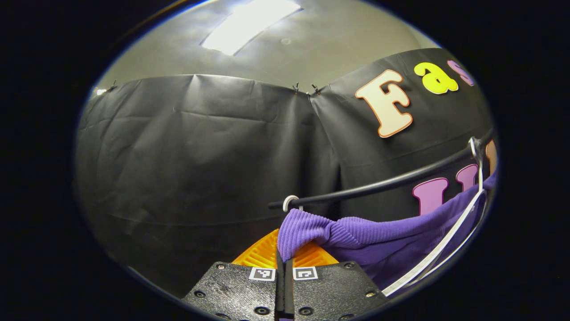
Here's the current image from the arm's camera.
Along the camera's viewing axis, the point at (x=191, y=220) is 263 millimeters out.
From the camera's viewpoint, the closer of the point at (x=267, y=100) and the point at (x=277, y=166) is the point at (x=277, y=166).
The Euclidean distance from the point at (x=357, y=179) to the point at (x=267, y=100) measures 550 millimeters.
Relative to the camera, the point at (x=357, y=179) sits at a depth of 526 millimeters.
